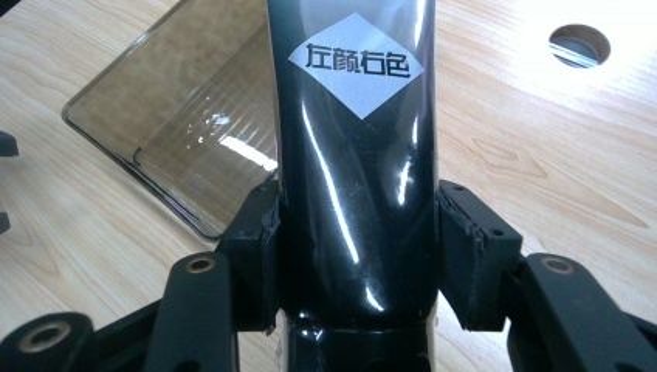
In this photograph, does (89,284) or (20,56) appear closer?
(89,284)

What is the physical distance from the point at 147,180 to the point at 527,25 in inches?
14.57

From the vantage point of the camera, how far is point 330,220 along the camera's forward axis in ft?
0.25

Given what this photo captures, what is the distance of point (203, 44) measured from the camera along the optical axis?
11.67 inches

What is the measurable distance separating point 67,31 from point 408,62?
1.448 ft

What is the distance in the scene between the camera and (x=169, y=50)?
271mm

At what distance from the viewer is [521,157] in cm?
26.6

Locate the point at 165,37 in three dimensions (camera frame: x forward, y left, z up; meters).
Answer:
(0.261, 0.127, 0.115)

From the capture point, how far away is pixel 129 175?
29.7 centimetres

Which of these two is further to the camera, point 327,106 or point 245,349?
point 245,349

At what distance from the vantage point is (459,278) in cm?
7.6

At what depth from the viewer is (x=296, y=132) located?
0.252 feet

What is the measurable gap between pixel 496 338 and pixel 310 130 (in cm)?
22.2

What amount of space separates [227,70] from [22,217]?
0.728 ft

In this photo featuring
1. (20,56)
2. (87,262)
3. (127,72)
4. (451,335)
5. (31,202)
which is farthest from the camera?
(20,56)

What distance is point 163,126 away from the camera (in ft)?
1.00

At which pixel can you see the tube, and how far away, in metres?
(357, 117), 0.076 metres

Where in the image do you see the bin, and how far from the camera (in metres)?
(186, 109), 0.313 metres

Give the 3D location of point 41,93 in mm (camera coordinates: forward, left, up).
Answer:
(339, 291, 93)
